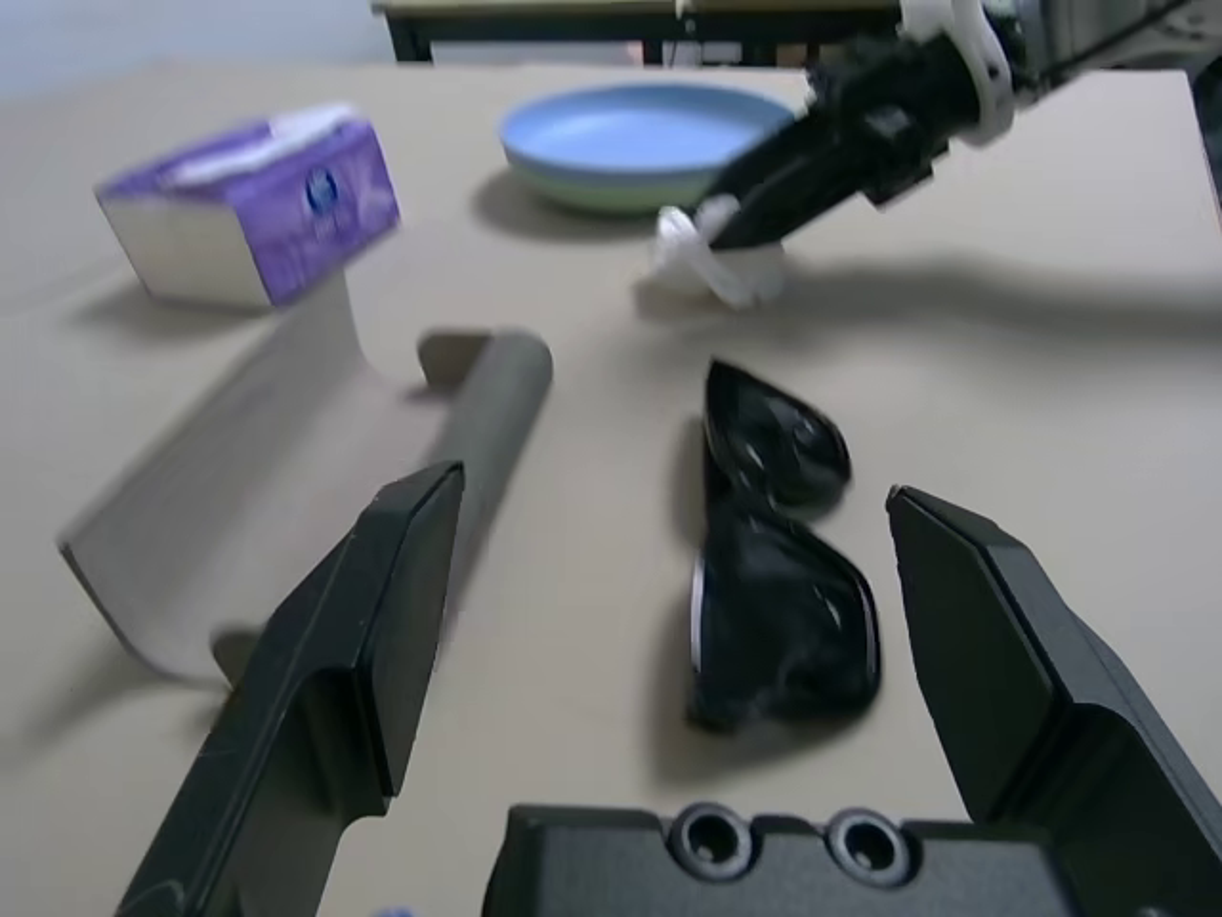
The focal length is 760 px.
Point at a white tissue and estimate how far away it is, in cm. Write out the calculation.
Location: (745, 277)
Edges: (654, 241), (783, 258)
Size in the image = √((783 − 654)² + (258 − 241)²) = 130 px
True size ≈ 6.2 cm
Distance from the camera = focal length × true size / size in the image = 760 × 6.2 / 130 = 36.2 cm
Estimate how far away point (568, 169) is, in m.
0.437
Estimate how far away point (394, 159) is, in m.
0.572
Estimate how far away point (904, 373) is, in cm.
31.1
